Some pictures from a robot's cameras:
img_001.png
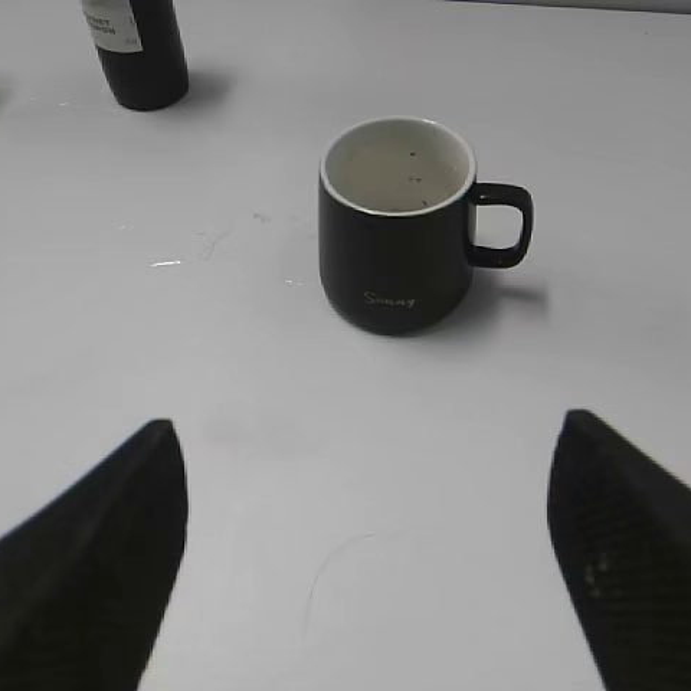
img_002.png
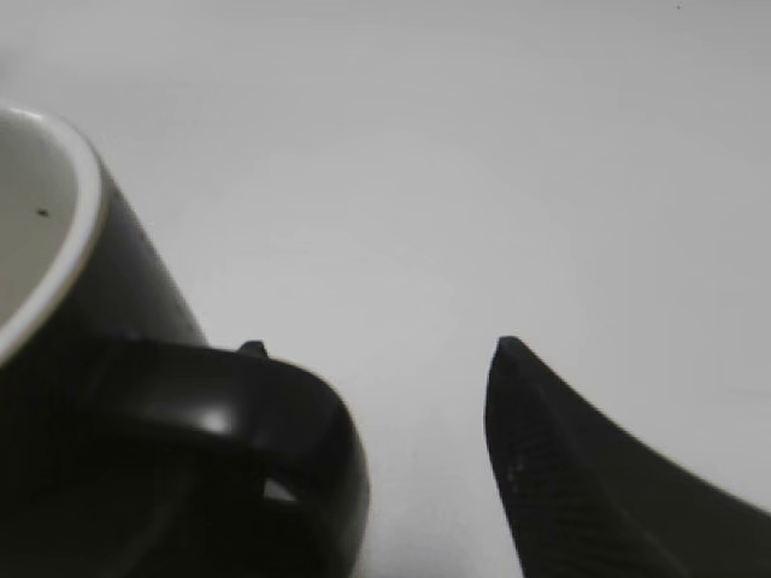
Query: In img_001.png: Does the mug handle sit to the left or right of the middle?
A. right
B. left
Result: A
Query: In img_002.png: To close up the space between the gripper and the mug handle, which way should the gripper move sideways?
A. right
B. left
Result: B
